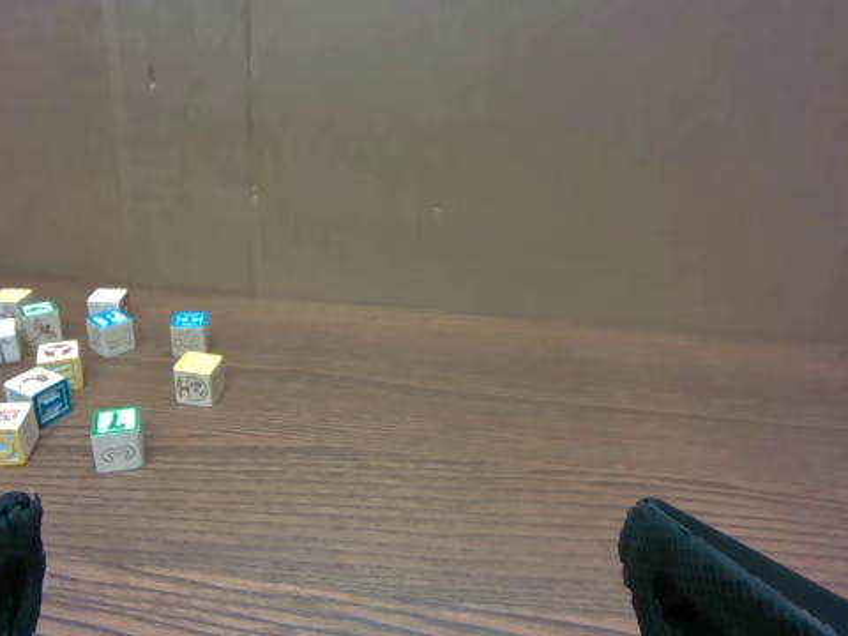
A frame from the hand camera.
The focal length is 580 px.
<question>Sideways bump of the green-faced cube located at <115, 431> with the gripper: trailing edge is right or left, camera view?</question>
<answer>Right</answer>
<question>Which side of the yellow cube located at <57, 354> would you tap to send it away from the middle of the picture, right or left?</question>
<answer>Right</answer>
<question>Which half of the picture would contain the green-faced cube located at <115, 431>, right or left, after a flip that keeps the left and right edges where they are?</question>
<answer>Left</answer>
